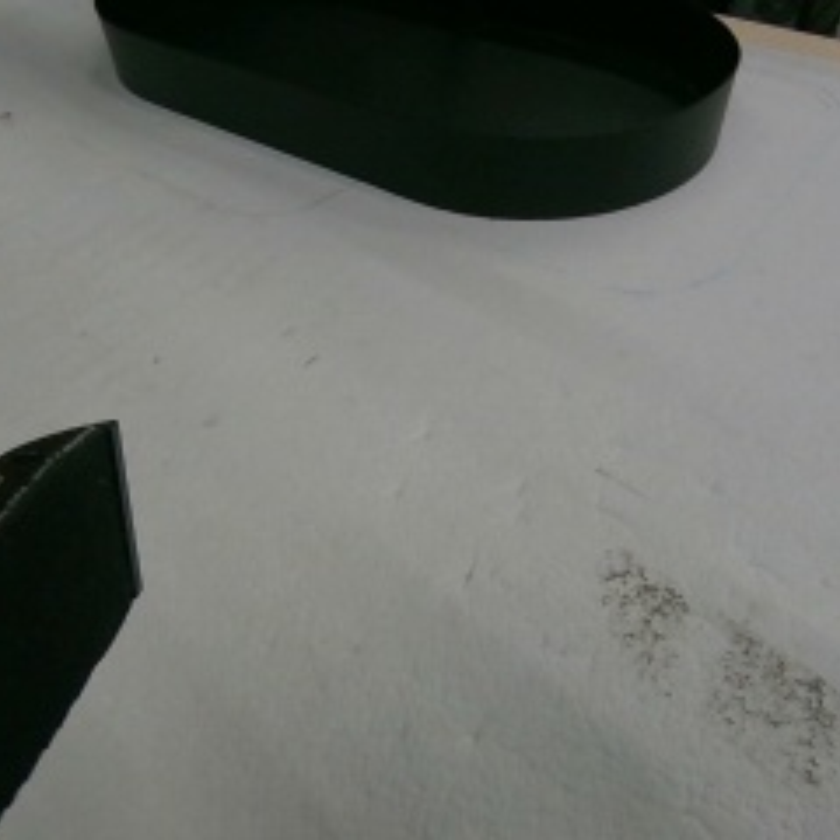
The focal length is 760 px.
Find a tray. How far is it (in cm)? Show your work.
Pixel: (425, 89)
Opposite edges: (173, 110), (726, 110)
Size in the image = 726 − 173 = 553 px
Physical size ≈ 21.9 cm
Depth = focal length × physical size / size in the image = 760 × 21.9 / 553 = 30.1 cm
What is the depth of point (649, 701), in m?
0.143
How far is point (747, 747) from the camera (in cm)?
13.7
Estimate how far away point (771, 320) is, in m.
0.220
